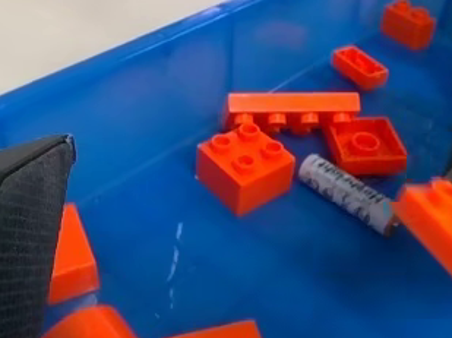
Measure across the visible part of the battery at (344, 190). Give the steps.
Physical size ≈ 4.7 cm
Edge pixels: (301, 163), (395, 222)
Size in the image = √((395 - 301)² + (222 - 163)²) = 111 px
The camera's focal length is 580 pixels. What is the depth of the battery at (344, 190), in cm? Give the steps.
Depth = focal length · physical size / size in the image = 580 · 4.7 / 111 = 24.6 cm
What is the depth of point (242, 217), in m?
0.244
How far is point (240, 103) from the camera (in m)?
0.269
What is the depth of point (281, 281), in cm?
21.8
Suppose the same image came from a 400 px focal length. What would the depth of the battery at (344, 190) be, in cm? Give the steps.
Depth = focal length · physical size / size in the image = 400 · 4.7 / 111 = 16.9 cm
